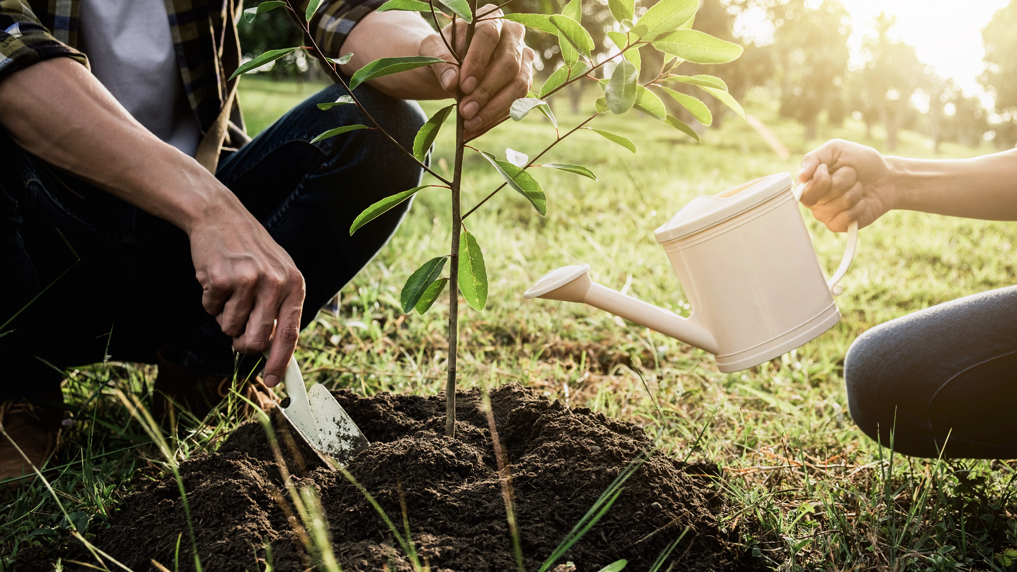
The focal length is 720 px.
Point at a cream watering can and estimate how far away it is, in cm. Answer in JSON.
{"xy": [731, 277], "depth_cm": 66.2}
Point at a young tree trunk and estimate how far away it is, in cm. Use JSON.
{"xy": [455, 253], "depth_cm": 60.9}
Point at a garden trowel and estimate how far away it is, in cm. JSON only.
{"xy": [320, 418], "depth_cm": 67.0}
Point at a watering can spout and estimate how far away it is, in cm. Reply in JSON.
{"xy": [618, 305], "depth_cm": 67.0}
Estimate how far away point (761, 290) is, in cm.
66.6
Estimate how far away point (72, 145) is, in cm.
63.4
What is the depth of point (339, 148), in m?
0.838
